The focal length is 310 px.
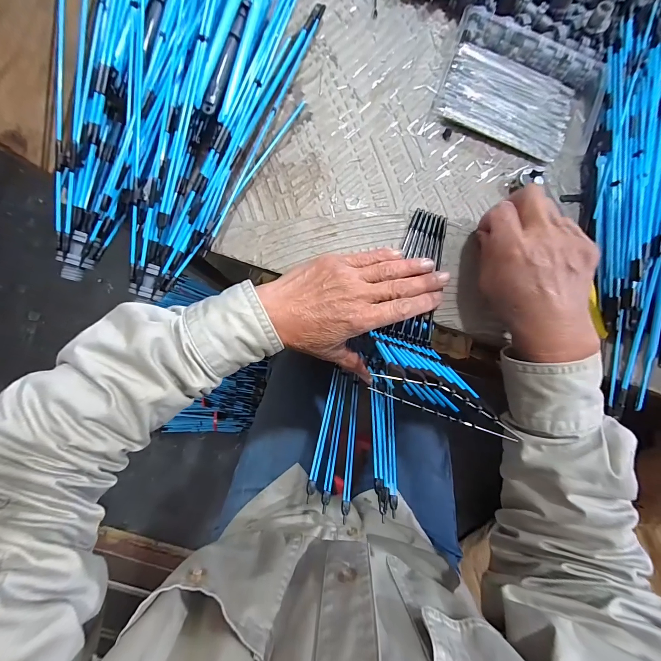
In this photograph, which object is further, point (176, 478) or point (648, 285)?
point (176, 478)

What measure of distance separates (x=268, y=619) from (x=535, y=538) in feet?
0.698

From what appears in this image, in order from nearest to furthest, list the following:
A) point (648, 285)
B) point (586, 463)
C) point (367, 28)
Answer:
point (586, 463) → point (648, 285) → point (367, 28)

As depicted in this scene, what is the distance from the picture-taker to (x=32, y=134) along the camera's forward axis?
23.5 cm

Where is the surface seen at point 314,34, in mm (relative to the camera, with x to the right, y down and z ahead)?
(-16, -283, 295)

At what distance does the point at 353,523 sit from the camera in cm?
37.2

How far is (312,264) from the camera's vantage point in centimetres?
26.0

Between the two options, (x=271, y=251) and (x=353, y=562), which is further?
(x=271, y=251)

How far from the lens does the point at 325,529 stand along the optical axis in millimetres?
364

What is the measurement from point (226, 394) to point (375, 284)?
0.658 meters

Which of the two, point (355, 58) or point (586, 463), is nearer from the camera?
point (586, 463)

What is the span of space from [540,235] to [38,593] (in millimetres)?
369

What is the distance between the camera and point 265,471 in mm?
447

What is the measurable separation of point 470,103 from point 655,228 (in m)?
0.196

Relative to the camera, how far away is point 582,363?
227 millimetres

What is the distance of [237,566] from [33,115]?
1.194 ft

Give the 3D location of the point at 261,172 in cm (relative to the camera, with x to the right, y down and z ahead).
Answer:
(-6.3, -14.4, 28.3)

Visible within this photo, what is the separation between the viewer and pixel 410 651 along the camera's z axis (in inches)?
7.09

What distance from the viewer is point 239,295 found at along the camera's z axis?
0.240 meters

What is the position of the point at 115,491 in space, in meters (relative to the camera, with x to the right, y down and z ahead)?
(-0.636, 0.477, 0.927)

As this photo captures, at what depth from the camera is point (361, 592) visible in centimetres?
20.0

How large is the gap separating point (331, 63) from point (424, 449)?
1.626 feet

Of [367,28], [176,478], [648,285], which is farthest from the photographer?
[176,478]
